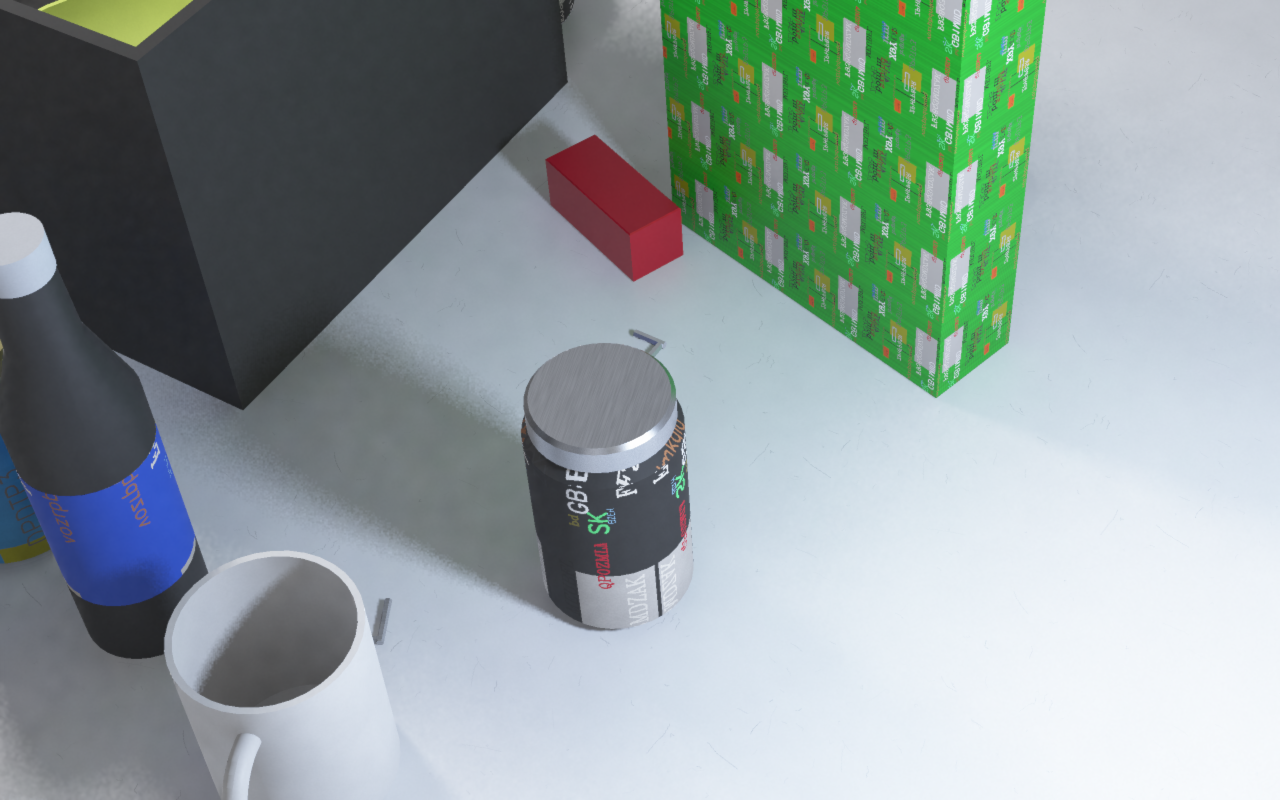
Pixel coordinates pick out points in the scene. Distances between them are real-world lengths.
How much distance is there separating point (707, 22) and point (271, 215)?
0.231m

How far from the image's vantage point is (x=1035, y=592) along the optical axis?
89.6 cm

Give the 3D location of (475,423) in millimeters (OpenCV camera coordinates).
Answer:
(-82, 12, 987)

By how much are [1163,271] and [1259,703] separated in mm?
269

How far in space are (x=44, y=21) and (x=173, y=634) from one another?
0.917ft

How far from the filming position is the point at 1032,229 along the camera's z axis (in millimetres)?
1059

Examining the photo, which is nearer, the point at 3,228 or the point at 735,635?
the point at 3,228

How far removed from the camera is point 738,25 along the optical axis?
0.937m

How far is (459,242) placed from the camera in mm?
1079

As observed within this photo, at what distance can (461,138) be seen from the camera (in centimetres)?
108.9

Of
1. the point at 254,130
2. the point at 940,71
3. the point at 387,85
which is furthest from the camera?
the point at 387,85

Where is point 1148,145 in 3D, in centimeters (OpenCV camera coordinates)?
(28.3, -14.1, 110.0)

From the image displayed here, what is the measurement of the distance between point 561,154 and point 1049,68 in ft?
0.978

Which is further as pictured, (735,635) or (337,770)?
(735,635)

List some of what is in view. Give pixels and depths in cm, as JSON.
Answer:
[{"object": "bottle", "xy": [89, 456], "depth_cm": 80.2}, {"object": "block", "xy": [615, 207], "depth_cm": 103.9}]

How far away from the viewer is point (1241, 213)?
3.471ft

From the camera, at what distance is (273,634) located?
85.0 centimetres

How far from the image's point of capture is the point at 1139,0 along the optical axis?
1.190m
